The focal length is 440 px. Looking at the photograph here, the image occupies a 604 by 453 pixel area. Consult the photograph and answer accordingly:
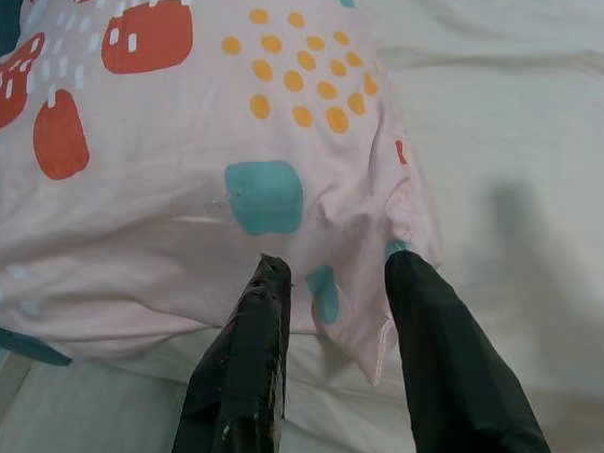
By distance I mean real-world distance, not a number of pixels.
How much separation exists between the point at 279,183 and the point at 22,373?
791mm

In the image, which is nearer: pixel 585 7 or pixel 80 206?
pixel 80 206

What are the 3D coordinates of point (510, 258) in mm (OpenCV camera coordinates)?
(170, 26, 362)

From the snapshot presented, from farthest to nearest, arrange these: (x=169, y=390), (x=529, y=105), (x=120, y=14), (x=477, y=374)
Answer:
(x=169, y=390), (x=529, y=105), (x=120, y=14), (x=477, y=374)

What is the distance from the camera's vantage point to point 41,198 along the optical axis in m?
0.29

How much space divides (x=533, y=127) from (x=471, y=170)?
0.08m

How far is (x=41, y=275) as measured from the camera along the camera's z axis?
0.998 ft

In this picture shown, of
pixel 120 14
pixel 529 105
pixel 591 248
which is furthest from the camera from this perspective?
pixel 529 105

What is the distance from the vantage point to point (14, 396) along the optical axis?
0.79 m

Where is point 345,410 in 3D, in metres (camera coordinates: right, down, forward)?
(0.039, 0.164, 0.390)

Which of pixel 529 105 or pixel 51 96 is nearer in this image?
pixel 51 96

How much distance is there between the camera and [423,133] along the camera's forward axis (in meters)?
0.43

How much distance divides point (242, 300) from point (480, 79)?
0.45 meters

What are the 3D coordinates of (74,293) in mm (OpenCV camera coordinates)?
(-164, 49, 315)

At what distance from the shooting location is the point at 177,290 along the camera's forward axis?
1.075 feet

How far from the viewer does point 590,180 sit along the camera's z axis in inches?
15.49

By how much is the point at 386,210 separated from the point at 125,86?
0.18 metres

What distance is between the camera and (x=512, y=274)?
35.5 centimetres

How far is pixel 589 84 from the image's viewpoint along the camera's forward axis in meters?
0.45

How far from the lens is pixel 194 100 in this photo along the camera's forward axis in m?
0.28

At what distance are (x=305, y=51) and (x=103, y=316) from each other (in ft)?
0.81

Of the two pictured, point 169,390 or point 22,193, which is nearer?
point 22,193

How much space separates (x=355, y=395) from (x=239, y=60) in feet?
0.90
